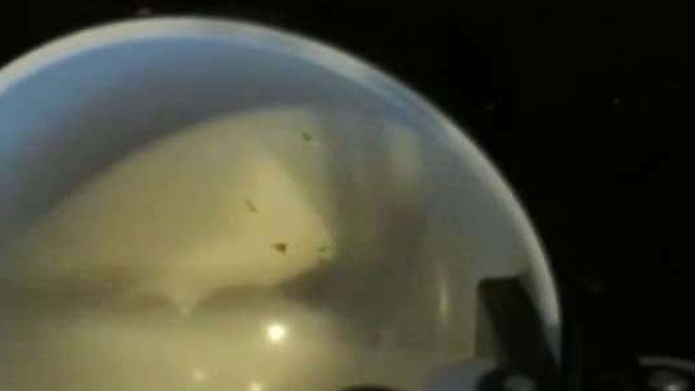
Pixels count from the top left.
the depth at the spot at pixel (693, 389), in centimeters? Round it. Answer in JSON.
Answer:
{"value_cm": 12}
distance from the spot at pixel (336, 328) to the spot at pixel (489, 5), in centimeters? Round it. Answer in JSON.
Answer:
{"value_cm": 8}
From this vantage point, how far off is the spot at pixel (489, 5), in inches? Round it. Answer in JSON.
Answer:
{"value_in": 8}
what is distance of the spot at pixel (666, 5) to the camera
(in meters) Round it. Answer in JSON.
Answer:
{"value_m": 0.20}
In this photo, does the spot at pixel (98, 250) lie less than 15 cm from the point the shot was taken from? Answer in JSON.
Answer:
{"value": false}
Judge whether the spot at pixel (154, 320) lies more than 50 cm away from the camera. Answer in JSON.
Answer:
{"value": false}
